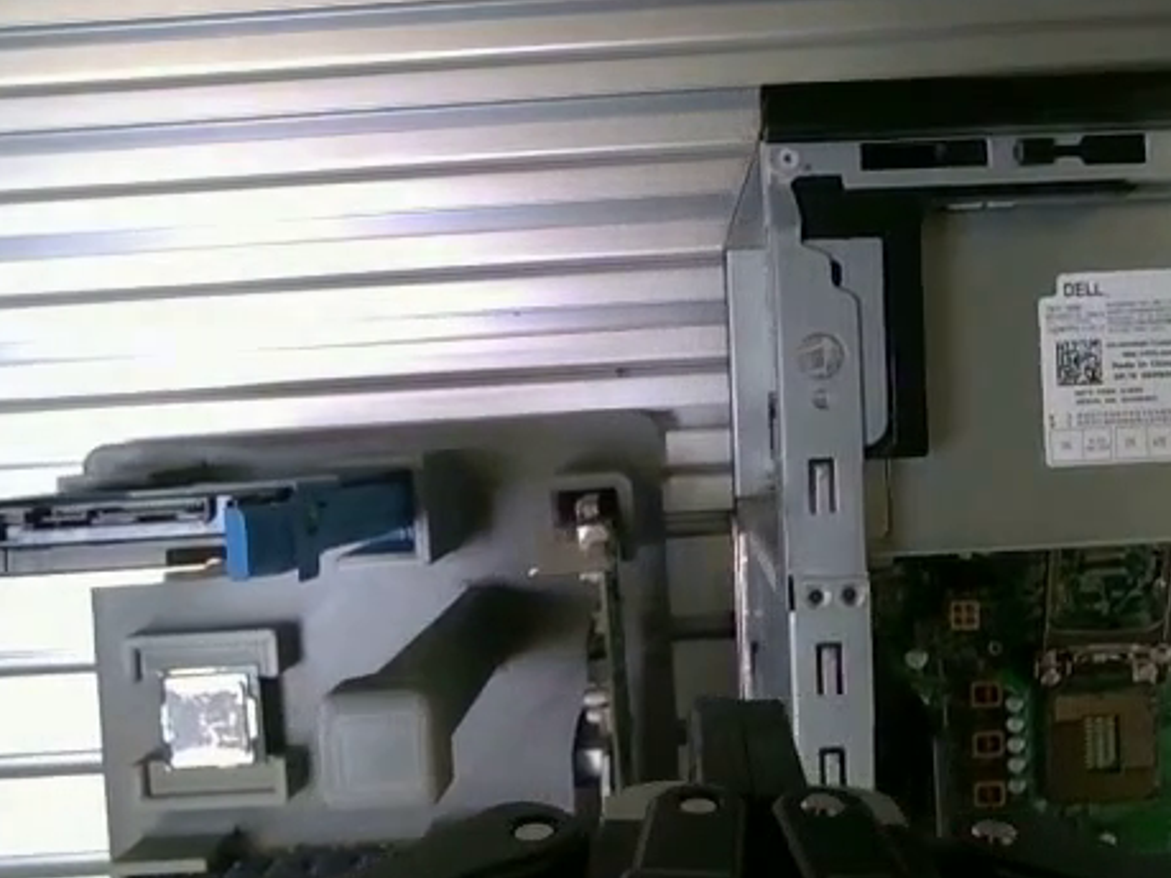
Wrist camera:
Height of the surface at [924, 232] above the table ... 15.5 centimetres
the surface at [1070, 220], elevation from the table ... 15.4 centimetres
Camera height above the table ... 37.8 centimetres
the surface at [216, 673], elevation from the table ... 1.8 centimetres
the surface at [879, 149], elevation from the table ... 16.5 centimetres
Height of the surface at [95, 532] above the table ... 15.2 centimetres
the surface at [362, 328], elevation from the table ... 0.0 centimetres
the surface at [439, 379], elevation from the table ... 0.0 centimetres
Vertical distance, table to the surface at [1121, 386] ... 15.4 centimetres
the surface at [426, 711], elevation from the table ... 14.1 centimetres
